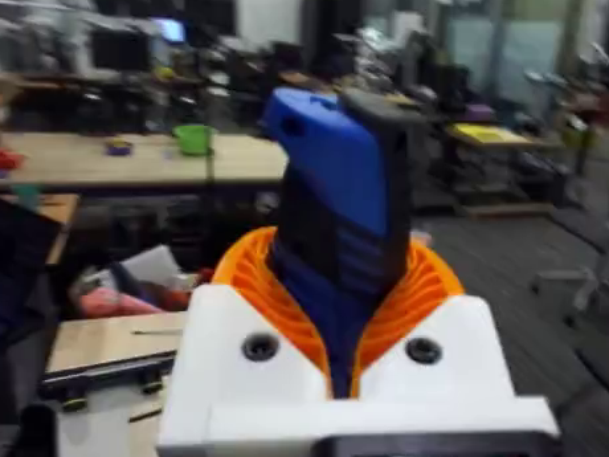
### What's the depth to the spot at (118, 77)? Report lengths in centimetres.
518.4 centimetres

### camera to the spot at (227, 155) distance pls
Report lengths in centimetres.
268.8 centimetres

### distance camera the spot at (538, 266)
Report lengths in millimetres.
3403 millimetres

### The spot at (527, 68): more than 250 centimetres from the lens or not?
yes

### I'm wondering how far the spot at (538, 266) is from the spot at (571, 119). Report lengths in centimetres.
174.2 centimetres

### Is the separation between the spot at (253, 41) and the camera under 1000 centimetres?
yes

